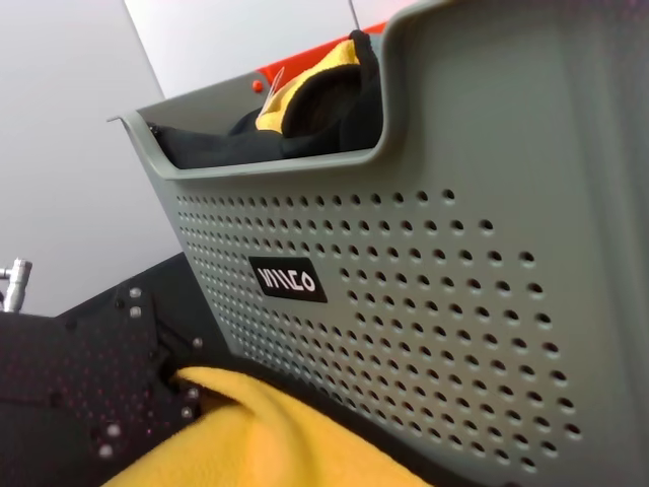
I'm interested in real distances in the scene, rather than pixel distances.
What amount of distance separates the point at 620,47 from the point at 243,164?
0.530 feet

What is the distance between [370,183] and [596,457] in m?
0.111

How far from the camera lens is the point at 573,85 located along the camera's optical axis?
14.2 cm

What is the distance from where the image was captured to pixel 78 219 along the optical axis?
745 mm

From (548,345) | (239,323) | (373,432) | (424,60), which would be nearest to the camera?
(424,60)

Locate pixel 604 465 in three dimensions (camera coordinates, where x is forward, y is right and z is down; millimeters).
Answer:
(191, 84, 68)

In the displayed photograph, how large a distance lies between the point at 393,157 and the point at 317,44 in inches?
18.25

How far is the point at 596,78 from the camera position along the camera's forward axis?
140mm

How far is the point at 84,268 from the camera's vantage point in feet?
2.454

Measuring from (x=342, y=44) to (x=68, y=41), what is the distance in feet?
1.761

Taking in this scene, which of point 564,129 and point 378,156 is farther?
point 378,156

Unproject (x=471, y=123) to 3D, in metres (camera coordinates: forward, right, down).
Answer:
(0.165, 0.037, -0.033)

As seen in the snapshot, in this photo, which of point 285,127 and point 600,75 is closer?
point 600,75

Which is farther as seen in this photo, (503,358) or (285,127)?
(285,127)

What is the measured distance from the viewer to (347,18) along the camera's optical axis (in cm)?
59.0

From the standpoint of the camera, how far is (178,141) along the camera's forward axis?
0.336m

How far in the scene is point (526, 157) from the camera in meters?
0.158

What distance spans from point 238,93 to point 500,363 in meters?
0.311

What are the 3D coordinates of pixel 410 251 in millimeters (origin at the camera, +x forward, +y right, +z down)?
(210, 27, 2)

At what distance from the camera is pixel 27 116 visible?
2.327ft

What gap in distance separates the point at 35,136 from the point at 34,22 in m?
0.133

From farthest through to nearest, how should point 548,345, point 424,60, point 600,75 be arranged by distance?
point 548,345 → point 424,60 → point 600,75

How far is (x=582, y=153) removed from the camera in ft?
0.489
